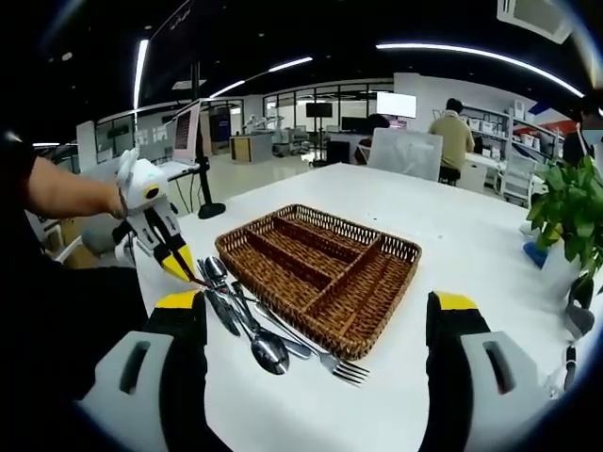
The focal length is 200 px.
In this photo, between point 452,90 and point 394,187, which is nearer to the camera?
point 394,187

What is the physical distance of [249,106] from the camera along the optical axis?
5407 mm

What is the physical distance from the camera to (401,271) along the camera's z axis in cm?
35.8

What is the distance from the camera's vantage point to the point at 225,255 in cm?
35.2

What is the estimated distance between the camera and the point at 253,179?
381.1 centimetres

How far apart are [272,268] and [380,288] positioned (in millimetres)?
207

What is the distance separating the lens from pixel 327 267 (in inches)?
14.88

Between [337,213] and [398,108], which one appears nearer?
[337,213]

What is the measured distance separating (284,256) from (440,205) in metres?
0.647

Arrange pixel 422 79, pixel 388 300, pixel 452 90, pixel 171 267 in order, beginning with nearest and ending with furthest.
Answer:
pixel 171 267 → pixel 388 300 → pixel 452 90 → pixel 422 79

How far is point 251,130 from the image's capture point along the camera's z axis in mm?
5466

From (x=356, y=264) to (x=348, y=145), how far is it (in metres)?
4.484

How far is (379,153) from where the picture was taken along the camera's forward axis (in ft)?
3.777

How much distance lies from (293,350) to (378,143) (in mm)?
1189

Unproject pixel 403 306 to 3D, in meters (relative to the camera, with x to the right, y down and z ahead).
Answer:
(0.155, 0.162, 0.284)

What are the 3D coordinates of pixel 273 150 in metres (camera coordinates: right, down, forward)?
(-1.140, -1.800, 5.681)

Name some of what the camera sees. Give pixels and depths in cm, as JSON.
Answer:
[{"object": "white table", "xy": [444, 236], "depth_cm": 48.6}, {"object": "basket", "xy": [319, 273], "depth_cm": 31.3}]

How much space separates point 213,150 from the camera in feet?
17.882
